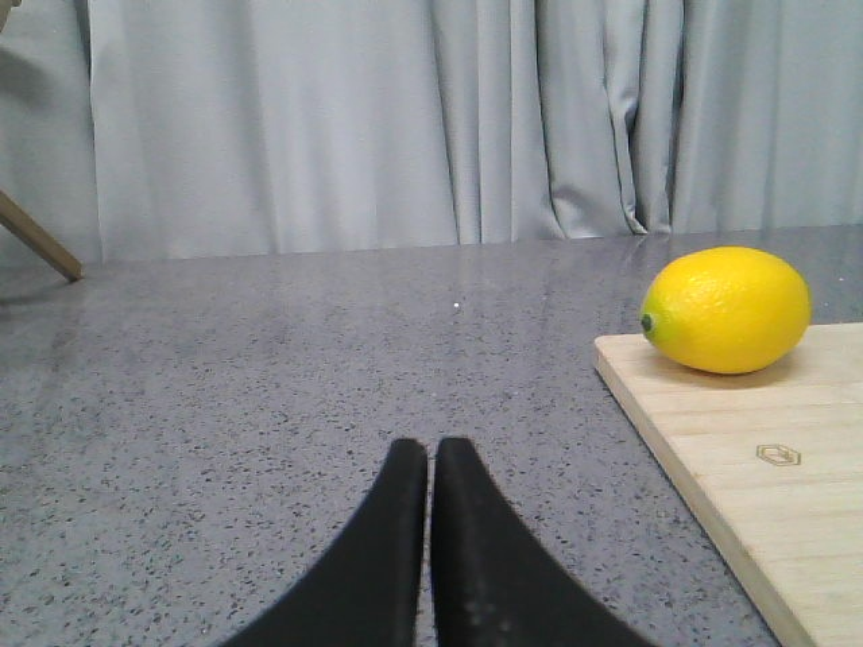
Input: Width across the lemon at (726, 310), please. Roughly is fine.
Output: I'd estimate 8 centimeters.
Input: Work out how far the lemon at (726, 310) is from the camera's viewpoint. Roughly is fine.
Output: Depth: 31 centimeters.
